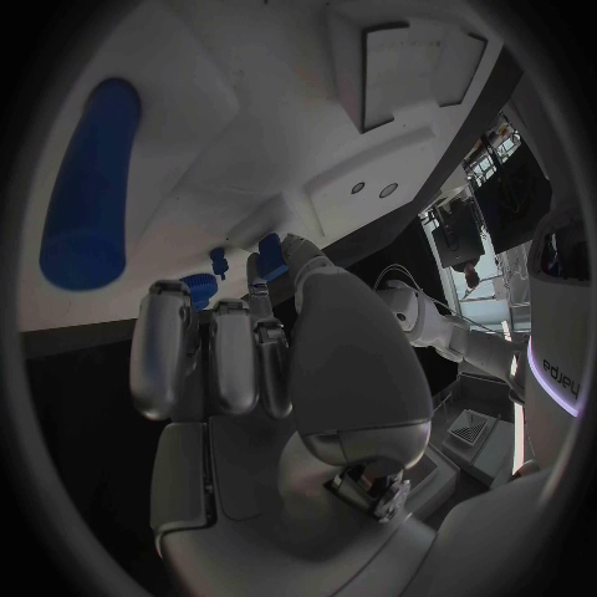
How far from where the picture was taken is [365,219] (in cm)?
21.3

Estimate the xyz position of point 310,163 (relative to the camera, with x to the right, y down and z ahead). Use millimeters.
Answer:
(10, -68, 93)

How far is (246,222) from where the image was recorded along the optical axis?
116mm

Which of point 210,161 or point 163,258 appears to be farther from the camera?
point 163,258

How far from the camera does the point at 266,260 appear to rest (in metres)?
0.135

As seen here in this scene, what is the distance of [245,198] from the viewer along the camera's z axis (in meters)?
0.097

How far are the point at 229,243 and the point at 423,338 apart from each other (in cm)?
44.6

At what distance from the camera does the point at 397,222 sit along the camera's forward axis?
0.315 meters

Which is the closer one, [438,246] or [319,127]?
[319,127]

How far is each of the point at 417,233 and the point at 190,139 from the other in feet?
4.613

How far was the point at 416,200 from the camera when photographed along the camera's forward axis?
23.0cm

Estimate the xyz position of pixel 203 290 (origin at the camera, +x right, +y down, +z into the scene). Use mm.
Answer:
(-94, -6, 158)

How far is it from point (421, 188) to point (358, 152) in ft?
0.587

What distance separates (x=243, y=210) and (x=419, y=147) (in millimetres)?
146

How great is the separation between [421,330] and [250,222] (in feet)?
1.352

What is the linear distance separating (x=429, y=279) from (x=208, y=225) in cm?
139.9

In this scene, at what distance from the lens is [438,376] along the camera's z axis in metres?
0.987

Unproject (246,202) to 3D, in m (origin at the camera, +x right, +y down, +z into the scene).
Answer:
(-0.031, -0.051, 0.101)

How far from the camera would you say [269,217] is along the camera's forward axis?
0.115m

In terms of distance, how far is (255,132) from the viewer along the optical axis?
0.060 meters

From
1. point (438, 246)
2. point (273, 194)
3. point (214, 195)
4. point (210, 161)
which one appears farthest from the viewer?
point (438, 246)

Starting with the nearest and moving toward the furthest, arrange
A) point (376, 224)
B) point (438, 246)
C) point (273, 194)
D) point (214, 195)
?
point (214, 195) → point (273, 194) → point (376, 224) → point (438, 246)

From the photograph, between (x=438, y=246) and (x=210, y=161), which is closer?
(x=210, y=161)
